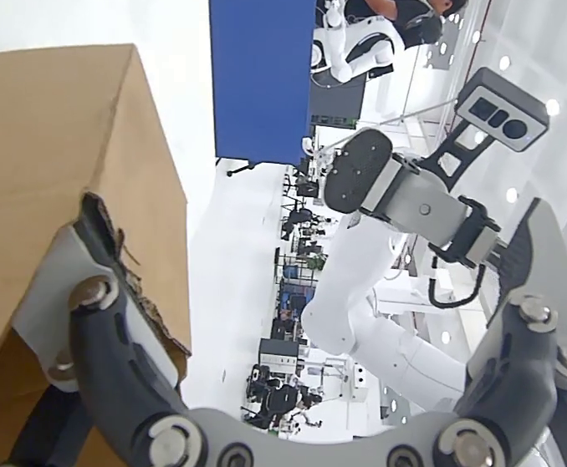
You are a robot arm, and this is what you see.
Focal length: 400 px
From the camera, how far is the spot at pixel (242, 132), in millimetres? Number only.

1256

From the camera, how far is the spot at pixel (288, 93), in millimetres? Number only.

1136

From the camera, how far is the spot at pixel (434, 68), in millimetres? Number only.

6377

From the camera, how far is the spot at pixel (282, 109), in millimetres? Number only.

1172

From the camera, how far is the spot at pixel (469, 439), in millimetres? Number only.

62

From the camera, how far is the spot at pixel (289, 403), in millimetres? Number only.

5873

